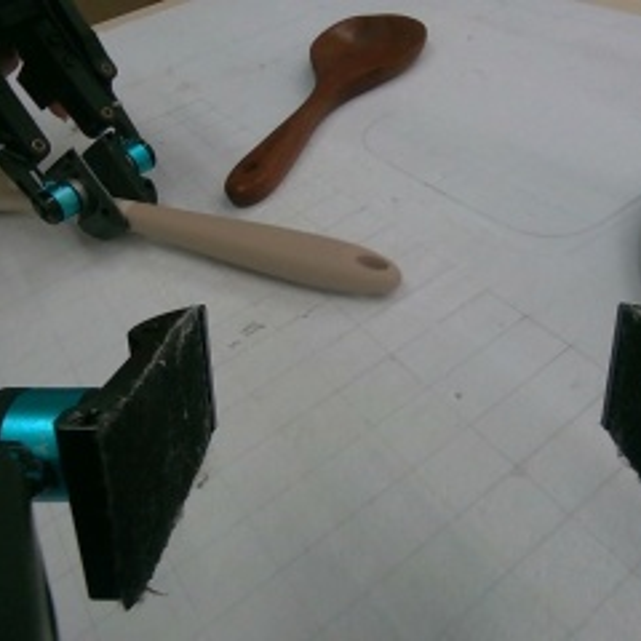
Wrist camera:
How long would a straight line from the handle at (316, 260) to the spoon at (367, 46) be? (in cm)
Roughly 22.1 cm.
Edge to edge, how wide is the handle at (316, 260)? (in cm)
Roughly 2.0 cm.
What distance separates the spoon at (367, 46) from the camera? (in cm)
Roughly 38.2 cm.
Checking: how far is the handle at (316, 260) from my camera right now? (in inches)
Roughly 9.0 in.
